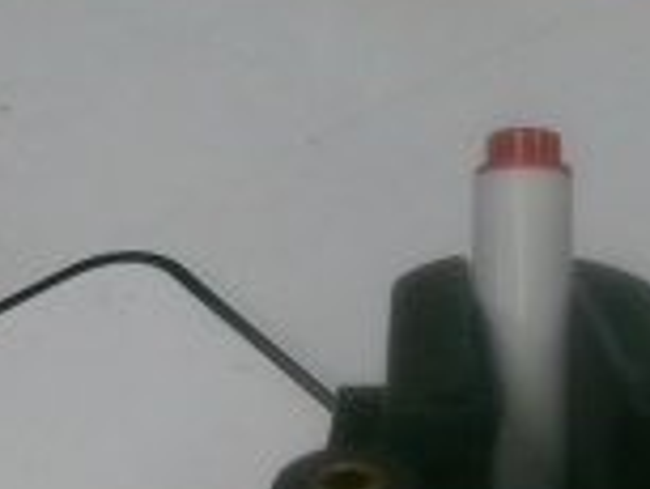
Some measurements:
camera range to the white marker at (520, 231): 9.2 cm.
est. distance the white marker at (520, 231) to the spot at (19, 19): 29.1 cm.
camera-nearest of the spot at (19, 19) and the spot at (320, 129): The spot at (320, 129).
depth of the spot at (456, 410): 7.5 cm.
